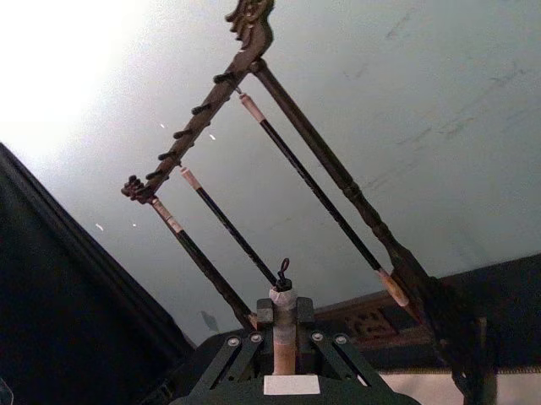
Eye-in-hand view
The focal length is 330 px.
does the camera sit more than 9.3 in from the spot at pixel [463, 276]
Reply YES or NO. YES
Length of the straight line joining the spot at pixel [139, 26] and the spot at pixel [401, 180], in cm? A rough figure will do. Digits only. 45
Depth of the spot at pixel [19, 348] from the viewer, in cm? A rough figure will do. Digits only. 85
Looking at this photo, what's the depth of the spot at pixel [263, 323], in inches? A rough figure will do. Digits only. 6
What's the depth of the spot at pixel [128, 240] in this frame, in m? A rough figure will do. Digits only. 0.92
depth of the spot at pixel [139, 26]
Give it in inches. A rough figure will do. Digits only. 20
